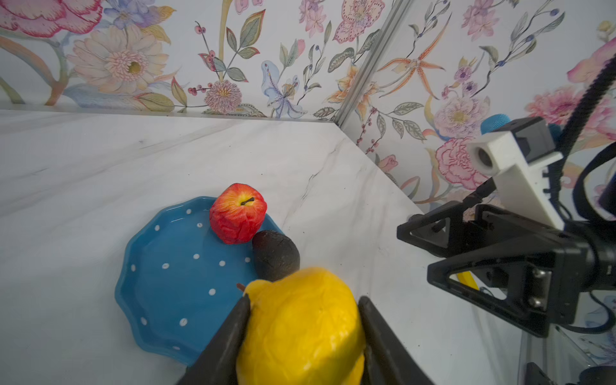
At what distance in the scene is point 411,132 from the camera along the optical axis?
690mm

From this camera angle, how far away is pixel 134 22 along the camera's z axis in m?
0.35

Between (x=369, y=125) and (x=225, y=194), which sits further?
(x=369, y=125)

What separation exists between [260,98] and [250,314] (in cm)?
58.4

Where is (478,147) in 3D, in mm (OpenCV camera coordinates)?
(151, -33, 188)

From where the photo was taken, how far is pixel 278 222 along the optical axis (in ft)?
1.23

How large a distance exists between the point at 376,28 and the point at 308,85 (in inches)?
10.85

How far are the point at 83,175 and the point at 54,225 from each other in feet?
0.25

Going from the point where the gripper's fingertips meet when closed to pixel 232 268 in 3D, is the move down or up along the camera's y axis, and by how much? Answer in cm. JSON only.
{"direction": "down", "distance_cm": 4.7}

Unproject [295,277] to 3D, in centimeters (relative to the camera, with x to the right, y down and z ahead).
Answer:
(-0.4, 3.4, 8.6)

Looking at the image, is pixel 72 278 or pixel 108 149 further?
pixel 108 149

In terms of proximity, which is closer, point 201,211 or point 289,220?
point 201,211

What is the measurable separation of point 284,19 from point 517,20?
0.53m

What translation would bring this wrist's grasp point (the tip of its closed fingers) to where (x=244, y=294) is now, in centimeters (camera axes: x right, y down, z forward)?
(-2.8, -0.5, 0.3)

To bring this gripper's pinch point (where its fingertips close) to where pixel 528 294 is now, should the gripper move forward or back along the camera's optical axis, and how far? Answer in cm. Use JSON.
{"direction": "forward", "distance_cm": 5.2}

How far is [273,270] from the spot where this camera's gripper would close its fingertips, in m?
0.16

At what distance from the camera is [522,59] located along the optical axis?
49.3cm

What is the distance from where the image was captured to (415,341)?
329 millimetres

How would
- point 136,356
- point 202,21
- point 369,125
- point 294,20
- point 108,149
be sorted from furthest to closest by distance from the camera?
point 369,125
point 294,20
point 202,21
point 108,149
point 136,356

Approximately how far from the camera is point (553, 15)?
45.3 cm

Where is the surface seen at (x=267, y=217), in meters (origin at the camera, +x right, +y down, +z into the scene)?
(-0.058, 0.044, 0.337)

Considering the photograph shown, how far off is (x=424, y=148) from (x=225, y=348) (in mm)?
738

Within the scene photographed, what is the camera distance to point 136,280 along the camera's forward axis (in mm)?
226

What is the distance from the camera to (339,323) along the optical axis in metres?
0.07

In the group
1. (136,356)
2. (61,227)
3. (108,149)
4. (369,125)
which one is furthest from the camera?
(369,125)

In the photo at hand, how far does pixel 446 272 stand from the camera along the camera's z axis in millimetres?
161

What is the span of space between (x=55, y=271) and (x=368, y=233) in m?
0.45
